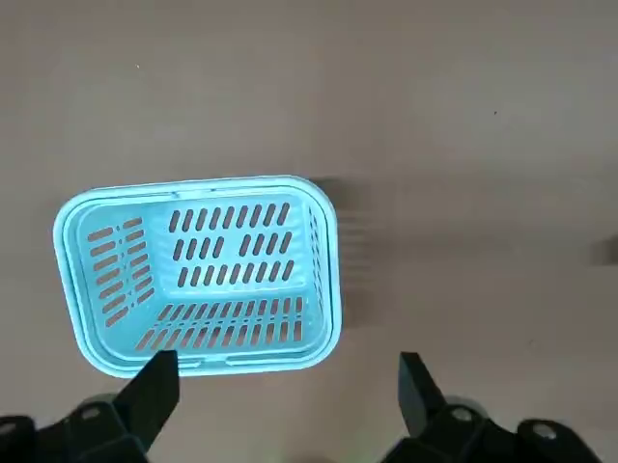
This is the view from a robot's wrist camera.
- What does the light blue basket at (x=215, y=270) measure across, in cm? Just the number.
= 32.1
